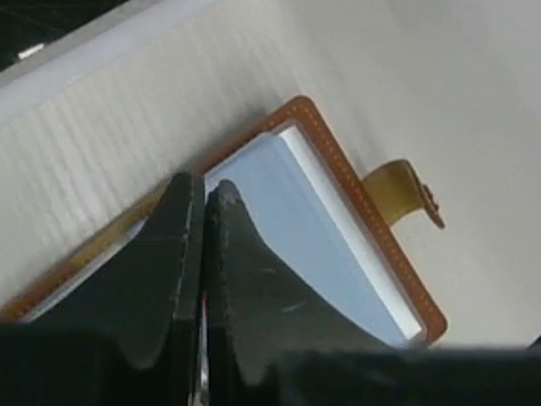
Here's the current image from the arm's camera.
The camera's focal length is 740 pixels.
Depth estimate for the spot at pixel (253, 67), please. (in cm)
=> 28 cm
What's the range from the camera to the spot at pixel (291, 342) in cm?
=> 8 cm
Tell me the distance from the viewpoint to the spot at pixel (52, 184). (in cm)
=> 23 cm
